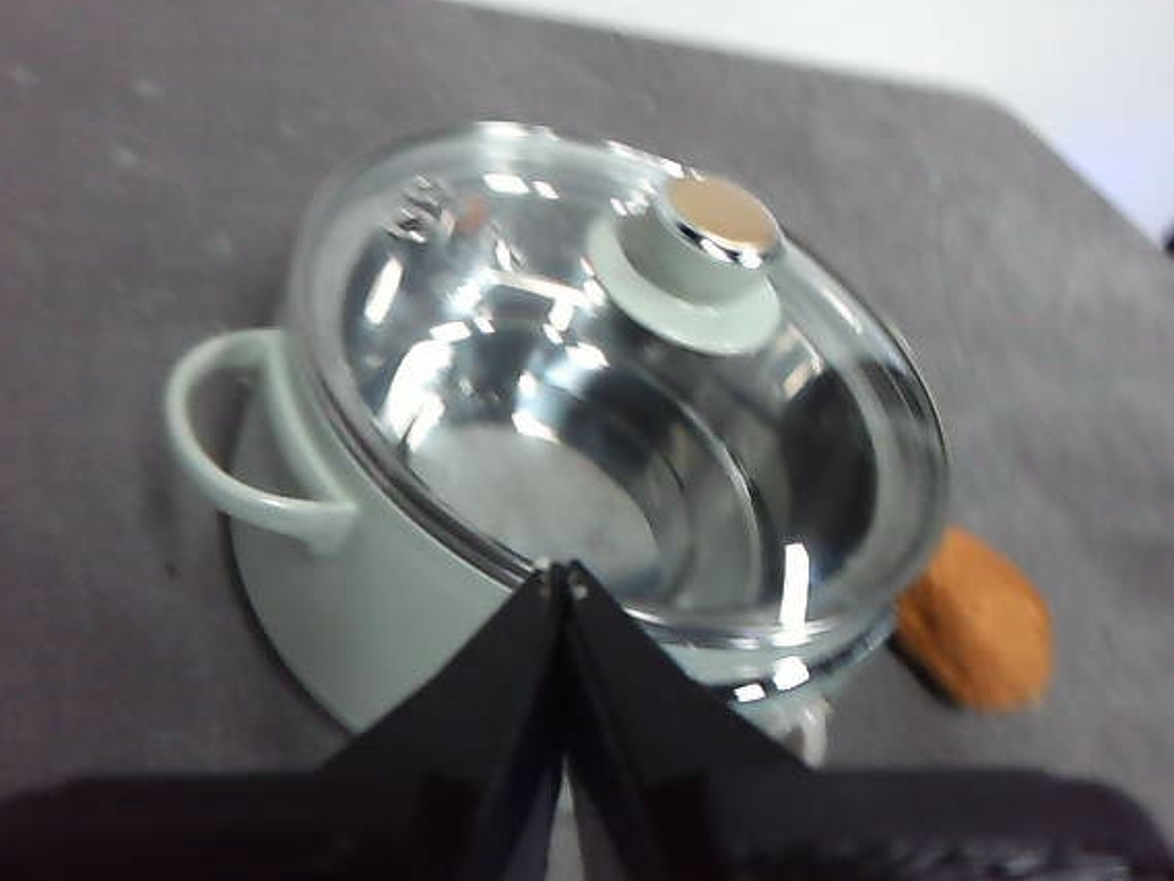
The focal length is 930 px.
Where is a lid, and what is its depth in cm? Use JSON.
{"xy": [510, 370], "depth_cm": 43.7}
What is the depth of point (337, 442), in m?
0.26
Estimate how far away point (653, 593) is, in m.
0.40
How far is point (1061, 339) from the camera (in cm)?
73.4
